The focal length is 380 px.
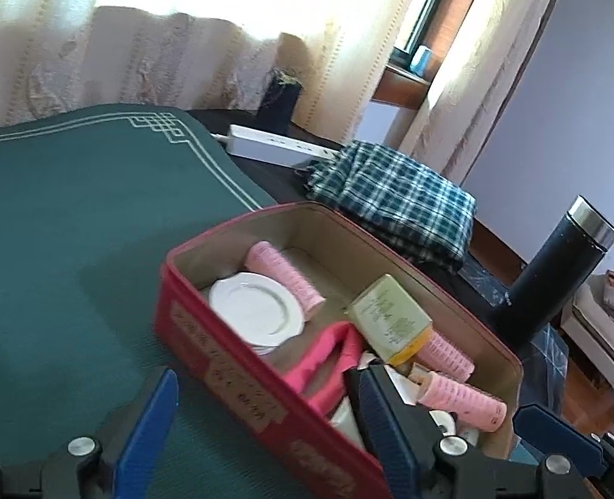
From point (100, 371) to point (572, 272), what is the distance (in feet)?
1.498

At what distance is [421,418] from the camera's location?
0.288 feet

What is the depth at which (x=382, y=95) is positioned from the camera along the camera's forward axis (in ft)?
3.421

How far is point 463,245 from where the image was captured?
0.420 metres

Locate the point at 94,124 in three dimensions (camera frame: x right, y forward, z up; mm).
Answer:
(-263, 398, 163)

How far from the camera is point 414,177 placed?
0.492m

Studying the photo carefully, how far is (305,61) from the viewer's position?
0.644 meters

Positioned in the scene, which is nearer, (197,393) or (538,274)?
(197,393)

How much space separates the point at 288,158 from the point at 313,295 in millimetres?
288

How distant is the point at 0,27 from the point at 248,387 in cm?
43.1

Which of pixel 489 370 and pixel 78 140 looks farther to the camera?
pixel 78 140

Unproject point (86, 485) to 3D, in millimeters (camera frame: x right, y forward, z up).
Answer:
(-45, 56, -49)

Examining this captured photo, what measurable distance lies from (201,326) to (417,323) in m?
0.148

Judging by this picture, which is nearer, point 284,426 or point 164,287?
point 284,426

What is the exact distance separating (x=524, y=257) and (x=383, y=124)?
1.860 m

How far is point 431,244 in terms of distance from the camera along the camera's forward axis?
41.4 centimetres

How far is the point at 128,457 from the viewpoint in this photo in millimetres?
66

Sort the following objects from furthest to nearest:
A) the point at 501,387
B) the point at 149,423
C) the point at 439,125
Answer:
1. the point at 439,125
2. the point at 501,387
3. the point at 149,423

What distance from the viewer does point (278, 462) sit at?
0.198m

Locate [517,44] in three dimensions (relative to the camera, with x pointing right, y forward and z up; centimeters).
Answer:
(82.5, 110.9, 78.8)

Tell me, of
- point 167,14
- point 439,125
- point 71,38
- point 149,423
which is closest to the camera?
point 149,423

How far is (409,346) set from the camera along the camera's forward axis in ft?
0.835

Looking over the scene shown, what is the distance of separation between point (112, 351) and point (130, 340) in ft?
0.050
